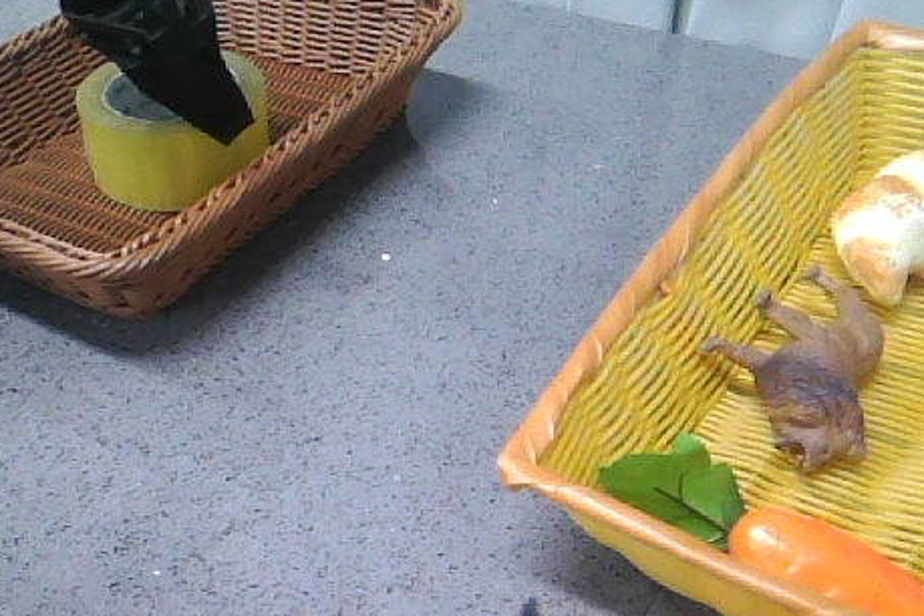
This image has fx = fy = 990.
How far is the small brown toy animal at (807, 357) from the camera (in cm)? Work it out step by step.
True span ≈ 7.3 cm
Edge pixels: (759, 297), (863, 428)
Span in pixels = √((863 − 759)² + (428 − 297)²) = 167 px
Distance from the camera = focal length × true span ÷ span in pixels = 990 × 7.3 ÷ 167 = 43.3 cm
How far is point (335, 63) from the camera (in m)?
0.694
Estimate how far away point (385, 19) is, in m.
0.660
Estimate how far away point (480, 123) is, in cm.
66.0
